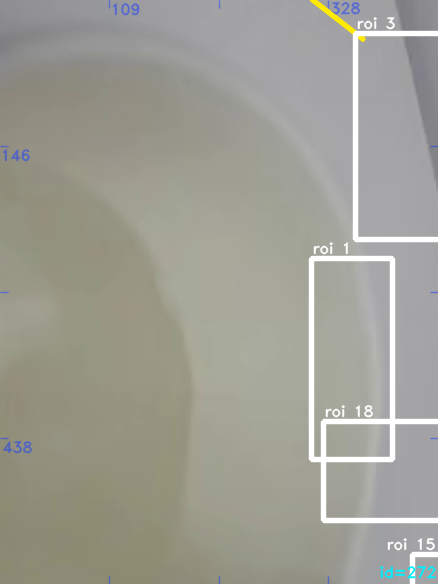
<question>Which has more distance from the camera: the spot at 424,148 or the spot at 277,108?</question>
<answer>The spot at 424,148</answer>
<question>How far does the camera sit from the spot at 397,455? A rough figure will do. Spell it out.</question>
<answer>Eleven inches</answer>
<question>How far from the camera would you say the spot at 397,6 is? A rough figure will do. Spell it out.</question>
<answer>Twelve inches</answer>
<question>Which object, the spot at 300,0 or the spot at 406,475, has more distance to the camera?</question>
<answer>The spot at 406,475</answer>
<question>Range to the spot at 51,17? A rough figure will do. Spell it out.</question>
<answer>Seven inches</answer>
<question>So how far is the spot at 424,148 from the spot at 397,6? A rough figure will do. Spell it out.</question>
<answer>Two inches</answer>
